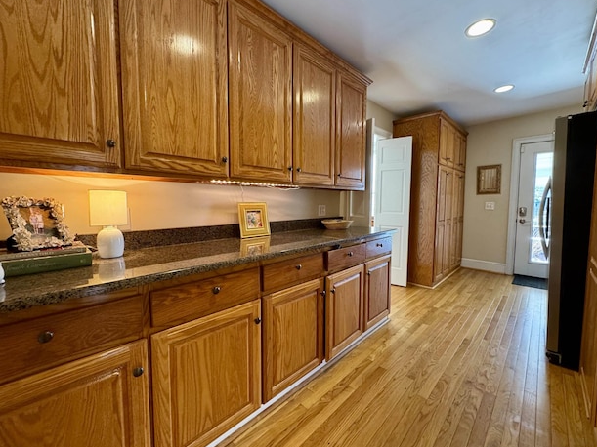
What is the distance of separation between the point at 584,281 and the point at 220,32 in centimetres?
284

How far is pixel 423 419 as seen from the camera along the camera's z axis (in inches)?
58.9

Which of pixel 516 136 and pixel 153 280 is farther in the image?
pixel 516 136

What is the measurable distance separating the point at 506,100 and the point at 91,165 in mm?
4315

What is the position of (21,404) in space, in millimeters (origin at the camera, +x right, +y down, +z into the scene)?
(-802, 522, 763)

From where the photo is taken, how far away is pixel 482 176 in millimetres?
4404

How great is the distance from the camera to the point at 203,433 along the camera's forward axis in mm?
1208

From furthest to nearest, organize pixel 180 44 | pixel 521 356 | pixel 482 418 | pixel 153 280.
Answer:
pixel 521 356, pixel 482 418, pixel 180 44, pixel 153 280

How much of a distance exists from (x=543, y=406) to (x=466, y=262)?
345cm

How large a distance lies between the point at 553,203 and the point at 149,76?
2701mm

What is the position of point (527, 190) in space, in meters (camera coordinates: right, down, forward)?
(3.50, -0.51, 4.03)

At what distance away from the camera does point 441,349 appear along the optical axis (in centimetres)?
217

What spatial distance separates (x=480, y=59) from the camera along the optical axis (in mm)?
2285

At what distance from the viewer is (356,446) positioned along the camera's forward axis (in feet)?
4.36

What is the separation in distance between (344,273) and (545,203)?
3.62 m

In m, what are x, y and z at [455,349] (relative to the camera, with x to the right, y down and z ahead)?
(1.29, 1.03, 2.17)

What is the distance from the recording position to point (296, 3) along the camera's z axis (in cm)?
162

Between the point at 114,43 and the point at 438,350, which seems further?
the point at 438,350

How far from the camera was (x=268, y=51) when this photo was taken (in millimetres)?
1656

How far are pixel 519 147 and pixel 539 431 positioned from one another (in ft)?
13.4

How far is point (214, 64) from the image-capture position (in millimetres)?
1401

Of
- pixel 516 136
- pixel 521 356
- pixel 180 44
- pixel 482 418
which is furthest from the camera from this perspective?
pixel 516 136

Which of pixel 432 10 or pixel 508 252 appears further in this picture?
pixel 508 252
